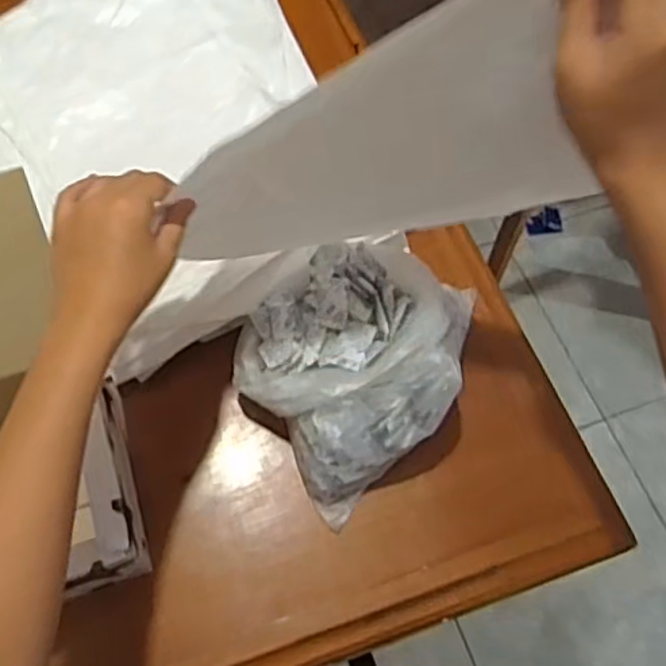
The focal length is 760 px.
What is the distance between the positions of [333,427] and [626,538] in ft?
0.805

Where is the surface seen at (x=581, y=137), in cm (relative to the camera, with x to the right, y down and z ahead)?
(11.9, -9.7, 37.9)

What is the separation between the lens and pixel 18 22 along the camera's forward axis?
725 mm

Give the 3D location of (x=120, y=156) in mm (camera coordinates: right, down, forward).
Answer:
(-208, -173, 708)

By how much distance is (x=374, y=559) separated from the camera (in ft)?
1.970

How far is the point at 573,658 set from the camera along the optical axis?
1.291m

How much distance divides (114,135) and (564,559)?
53.7 cm

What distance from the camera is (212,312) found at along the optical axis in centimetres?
63.4

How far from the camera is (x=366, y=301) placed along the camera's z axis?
61.8cm

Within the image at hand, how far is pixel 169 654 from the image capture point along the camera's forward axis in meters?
0.575

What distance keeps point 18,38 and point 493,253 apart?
2.782 feet

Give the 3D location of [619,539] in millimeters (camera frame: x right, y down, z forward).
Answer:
(215, 155, 625)

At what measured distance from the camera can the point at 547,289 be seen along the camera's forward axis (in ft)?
4.908

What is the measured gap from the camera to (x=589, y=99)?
1.188 feet

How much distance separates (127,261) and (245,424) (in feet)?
0.793

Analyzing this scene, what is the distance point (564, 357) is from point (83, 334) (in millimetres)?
1228

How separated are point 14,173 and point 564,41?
0.350 metres

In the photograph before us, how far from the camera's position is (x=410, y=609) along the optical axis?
593 mm

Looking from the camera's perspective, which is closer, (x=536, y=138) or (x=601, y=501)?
(x=536, y=138)
